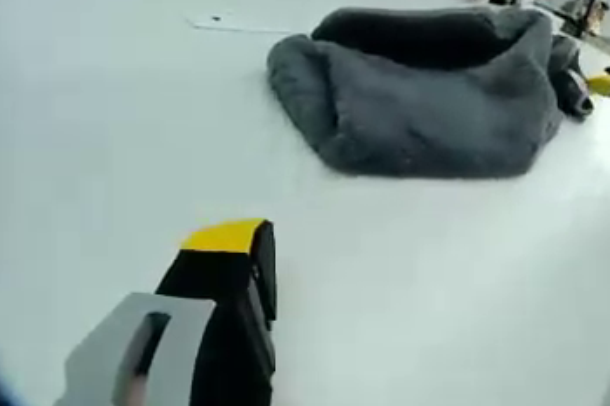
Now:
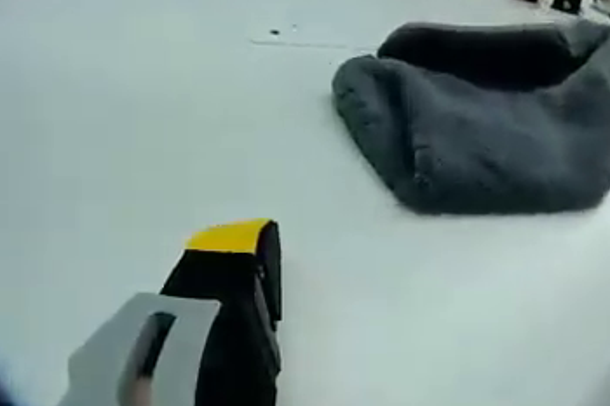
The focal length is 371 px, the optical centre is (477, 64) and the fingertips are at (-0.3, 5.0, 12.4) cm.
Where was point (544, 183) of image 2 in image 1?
[469, 152]
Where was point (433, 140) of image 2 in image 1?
[360, 112]
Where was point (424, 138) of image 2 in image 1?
[350, 108]
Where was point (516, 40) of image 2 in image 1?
[443, 24]
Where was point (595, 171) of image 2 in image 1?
[519, 142]
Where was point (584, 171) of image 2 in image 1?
[509, 142]
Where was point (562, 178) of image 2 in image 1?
[486, 148]
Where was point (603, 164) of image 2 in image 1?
[527, 136]
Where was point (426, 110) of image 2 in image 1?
[354, 86]
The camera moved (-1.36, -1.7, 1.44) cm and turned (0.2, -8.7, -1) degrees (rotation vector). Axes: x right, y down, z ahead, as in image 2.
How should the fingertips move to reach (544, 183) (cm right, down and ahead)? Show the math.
Same point in image 1: (469, 152)
Lens distortion: too large to triangulate
Estimated depth ≈ 22.5 cm
Right of the camera ≈ 4.3 cm
Down from the camera ≈ 7.6 cm
From the fingertips = (right, down, depth) − fingertips = (4.3, 7.6, 22.5) − (-0.3, 5.0, 12.4) = (4.6, 2.6, 10.1) cm
Between the fingers? no
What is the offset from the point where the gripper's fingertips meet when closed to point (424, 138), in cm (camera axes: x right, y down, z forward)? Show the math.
Same point in image 1: (350, 108)
Lens distortion: small
With the camera's turn undone = (350, 108) rotated by (-0.2, 8.7, 1) degrees = (410, 106)
Disparity in y = 106 − 138 = -32 px
Pixels from centre = 106 − 64 = 42 px
Depth = (focal length × move down − pixels from centre × move ahead) ÷ disparity = (371 × (-1.7) − 42 × 1.44) ÷ (-32) = (-630.7 − 60.48) ÷ (-32) = -691.18 ÷ (-32) = 21.6 cm
Right of the camera = (x − centre x) × depth ÷ focal length = (424 − 477) × 21.6 ÷ 371 = -3.1 cm
Down from the camera = (y − centre y) × depth ÷ focal length = (138 − 64) × 21.6 ÷ 371 = 4.3 cm
From the fingertips = (right, down, depth) − fingertips = (-3.1, 4.3, 21.6) − (-0.3, 5.0, 12.4) = (-2.8, -0.7, 9.2) cm
Between the fingers? no
